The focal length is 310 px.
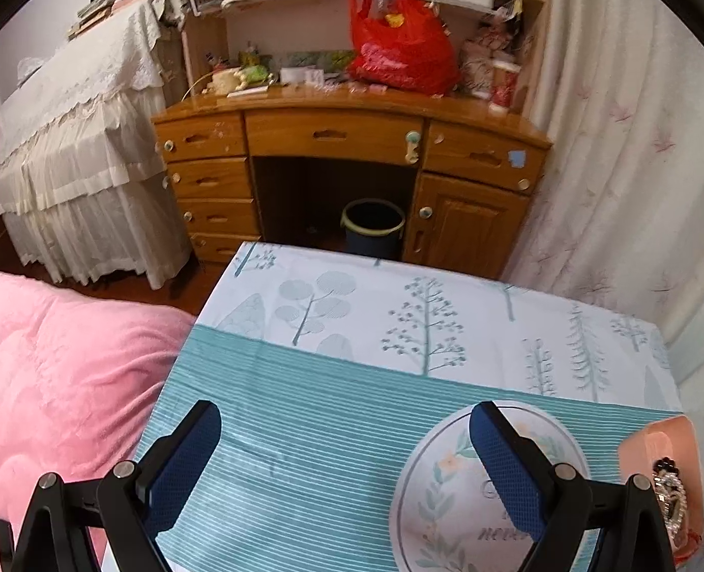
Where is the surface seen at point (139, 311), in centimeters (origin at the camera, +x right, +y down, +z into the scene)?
(-39.0, 3.7, 48.1)

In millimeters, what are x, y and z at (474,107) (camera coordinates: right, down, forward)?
(365, -542, 780)

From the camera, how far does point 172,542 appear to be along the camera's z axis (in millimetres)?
159

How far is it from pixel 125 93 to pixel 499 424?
127.2 cm

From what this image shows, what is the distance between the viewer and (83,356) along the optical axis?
0.399 meters

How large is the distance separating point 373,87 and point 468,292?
765mm

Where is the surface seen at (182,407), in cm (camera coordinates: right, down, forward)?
(-15.9, 11.1, 24.6)

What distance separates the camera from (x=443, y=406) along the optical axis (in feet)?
0.851

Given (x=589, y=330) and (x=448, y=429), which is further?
(x=589, y=330)

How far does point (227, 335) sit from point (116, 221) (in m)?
1.075

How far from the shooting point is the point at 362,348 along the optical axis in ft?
0.981

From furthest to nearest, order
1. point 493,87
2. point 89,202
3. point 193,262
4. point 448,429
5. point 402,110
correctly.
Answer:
point 193,262 > point 89,202 > point 493,87 > point 402,110 > point 448,429

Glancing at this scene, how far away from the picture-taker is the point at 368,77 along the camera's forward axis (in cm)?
81.6

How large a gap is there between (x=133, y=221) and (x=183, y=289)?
1.259ft

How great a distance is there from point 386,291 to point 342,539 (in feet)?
0.835

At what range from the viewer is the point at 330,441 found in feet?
0.772

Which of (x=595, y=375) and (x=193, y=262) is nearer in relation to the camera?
(x=595, y=375)

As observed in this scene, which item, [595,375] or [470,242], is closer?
[595,375]

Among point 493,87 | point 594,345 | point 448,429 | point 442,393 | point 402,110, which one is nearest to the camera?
point 448,429

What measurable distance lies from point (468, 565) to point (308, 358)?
9.41 inches

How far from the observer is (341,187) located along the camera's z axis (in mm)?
1312

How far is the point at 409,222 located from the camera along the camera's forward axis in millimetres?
975

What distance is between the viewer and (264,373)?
0.907 ft
